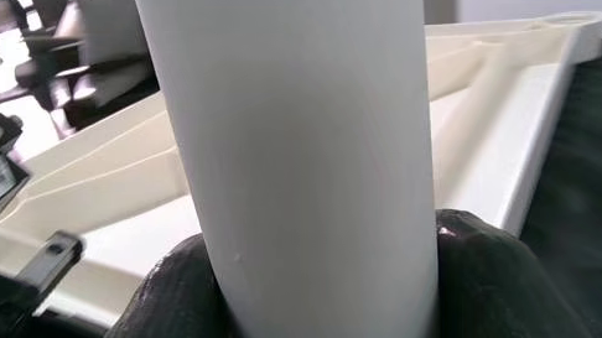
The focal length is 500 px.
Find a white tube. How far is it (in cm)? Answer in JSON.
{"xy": [281, 6], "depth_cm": 5.6}
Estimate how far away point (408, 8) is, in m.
0.060
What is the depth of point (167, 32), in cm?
6.1
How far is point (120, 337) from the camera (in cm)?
6.4
